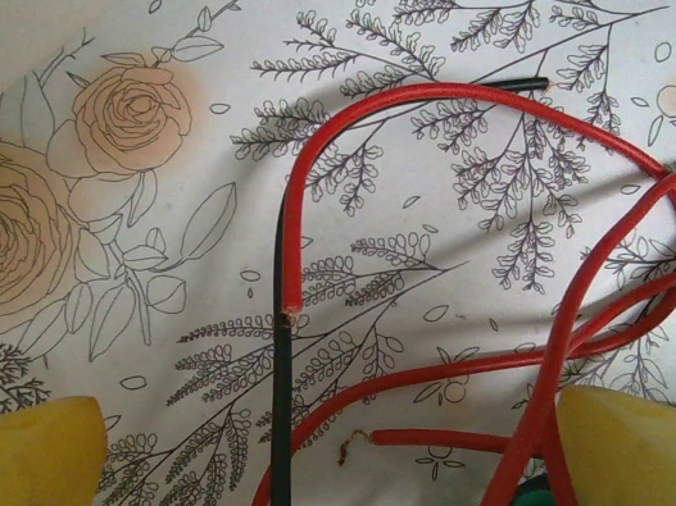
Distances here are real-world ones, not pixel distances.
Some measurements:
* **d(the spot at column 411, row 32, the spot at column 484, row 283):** 7 cm
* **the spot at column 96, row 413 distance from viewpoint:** 9 cm
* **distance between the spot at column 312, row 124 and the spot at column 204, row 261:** 4 cm
